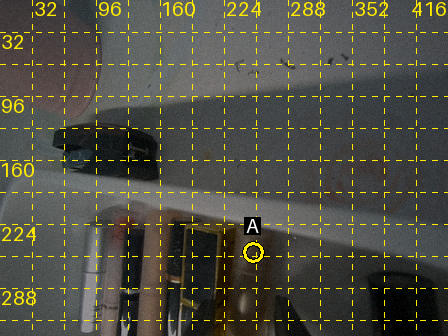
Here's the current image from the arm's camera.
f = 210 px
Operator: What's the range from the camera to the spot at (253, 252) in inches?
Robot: 4 in
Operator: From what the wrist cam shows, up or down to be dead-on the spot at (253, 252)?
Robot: Up
